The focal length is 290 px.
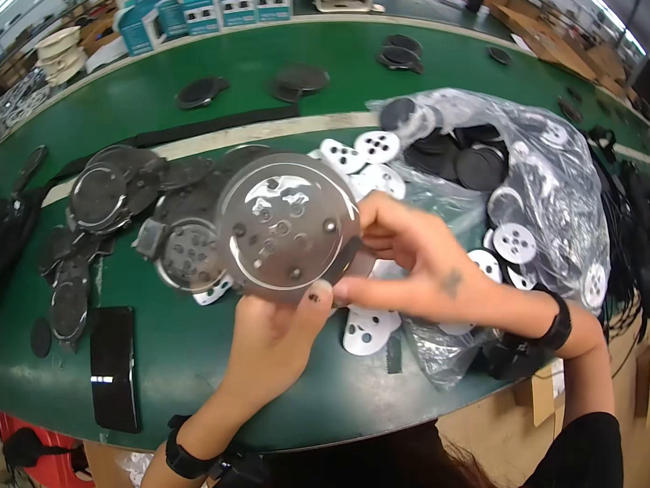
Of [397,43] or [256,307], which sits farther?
[397,43]

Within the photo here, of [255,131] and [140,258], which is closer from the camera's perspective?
[140,258]

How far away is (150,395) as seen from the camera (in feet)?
0.796

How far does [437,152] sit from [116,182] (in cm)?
43.0

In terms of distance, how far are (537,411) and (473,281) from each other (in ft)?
3.012

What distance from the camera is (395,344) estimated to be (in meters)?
0.288

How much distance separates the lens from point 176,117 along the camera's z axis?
0.673 m

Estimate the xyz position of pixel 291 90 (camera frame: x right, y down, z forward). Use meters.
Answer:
(-0.050, -0.253, 0.418)

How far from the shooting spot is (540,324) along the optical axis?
182 mm

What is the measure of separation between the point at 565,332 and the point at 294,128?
1.388ft

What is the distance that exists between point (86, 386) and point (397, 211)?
39.5 cm

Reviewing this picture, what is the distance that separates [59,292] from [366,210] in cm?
40.6

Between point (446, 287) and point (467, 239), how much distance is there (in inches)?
8.33

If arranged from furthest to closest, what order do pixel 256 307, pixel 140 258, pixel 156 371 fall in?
pixel 140 258 → pixel 156 371 → pixel 256 307

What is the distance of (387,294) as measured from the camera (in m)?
0.171

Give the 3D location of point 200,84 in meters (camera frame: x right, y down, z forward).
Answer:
(-0.222, -0.299, 0.432)

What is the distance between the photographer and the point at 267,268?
17.2 centimetres

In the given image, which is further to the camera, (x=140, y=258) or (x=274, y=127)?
(x=274, y=127)

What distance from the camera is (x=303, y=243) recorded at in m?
0.172

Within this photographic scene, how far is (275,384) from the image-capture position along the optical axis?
168 mm

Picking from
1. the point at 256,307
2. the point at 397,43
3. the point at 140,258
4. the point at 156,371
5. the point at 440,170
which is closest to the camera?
the point at 256,307

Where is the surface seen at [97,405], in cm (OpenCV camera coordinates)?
(-27.4, 19.4, 22.2)

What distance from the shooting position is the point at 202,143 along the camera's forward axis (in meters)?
0.382
